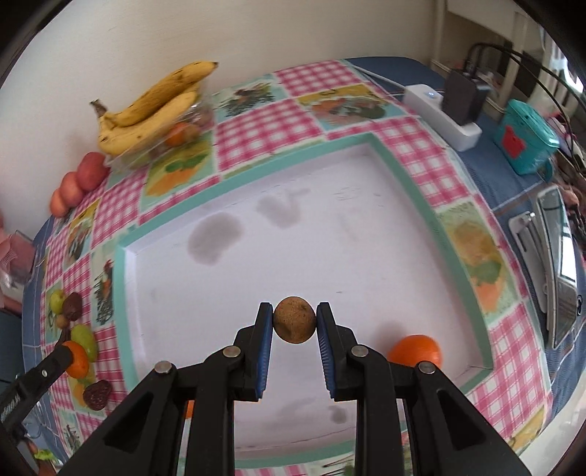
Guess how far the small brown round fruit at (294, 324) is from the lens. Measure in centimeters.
Estimated at 10.7 centimeters.
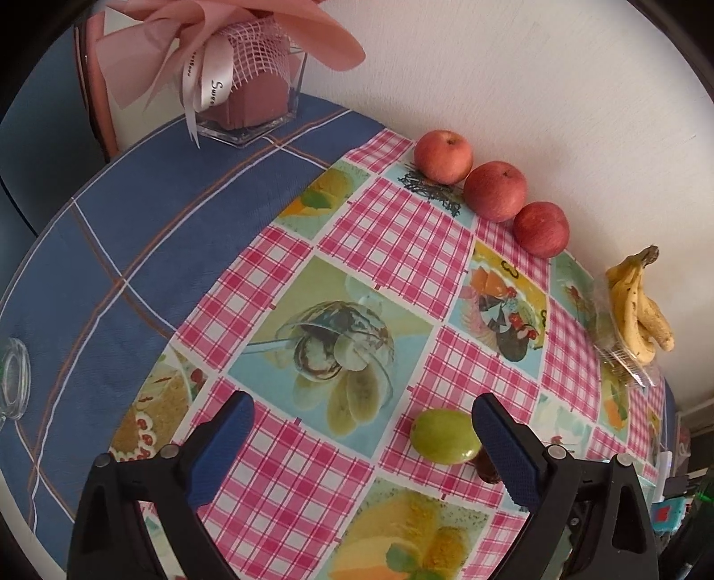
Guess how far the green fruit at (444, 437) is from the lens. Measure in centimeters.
Estimated at 15.7 centimeters.
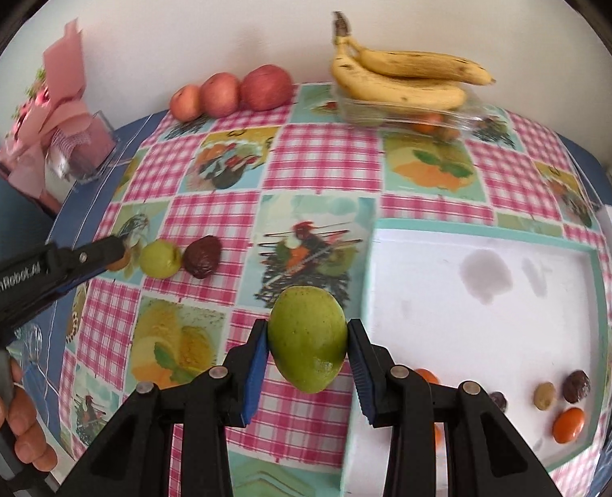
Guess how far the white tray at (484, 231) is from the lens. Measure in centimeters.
Estimated at 17.7 centimeters.
